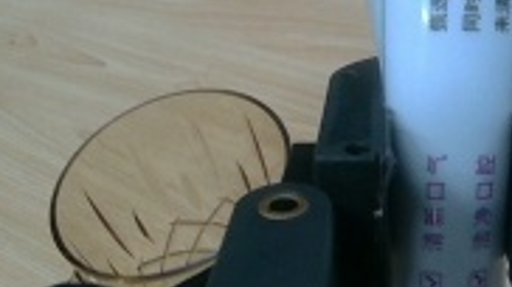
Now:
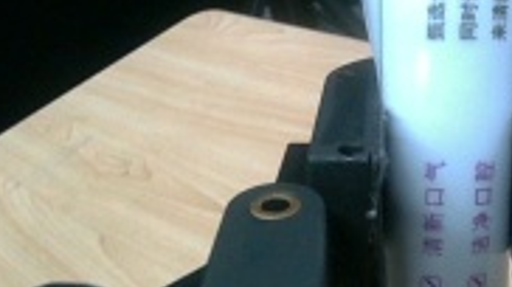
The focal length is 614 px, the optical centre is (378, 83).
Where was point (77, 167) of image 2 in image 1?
out of view
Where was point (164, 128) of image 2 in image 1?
[48, 4]
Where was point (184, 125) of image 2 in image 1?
[67, 0]
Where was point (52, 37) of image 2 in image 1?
out of view
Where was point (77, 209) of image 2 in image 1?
out of view
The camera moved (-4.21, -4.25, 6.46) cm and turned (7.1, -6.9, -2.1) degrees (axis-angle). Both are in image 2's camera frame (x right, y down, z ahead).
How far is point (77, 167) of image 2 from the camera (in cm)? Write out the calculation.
In image 1: out of view, so can't triangulate
Depth by eye ≈ 43.0 cm
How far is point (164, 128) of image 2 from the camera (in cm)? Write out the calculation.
In image 1: (48, 4)
Lens distortion: small
Without the rotation = (48, 4) rotated by (-7.1, 6.9, 2.1) degrees = (142, 73)
Shift in y = 73 − 128 = -55 px
Pixels from centre = 73 − 83 = -10 px
Depth = (focal length × move down − pixels from centre × move ahead) ÷ shift = (614 × (-4.25) − (-10) × 6.46) ÷ (-55) = (-2609.5 − (-64.6)) ÷ (-55) = -2544.9 ÷ (-55) = 46.3 cm
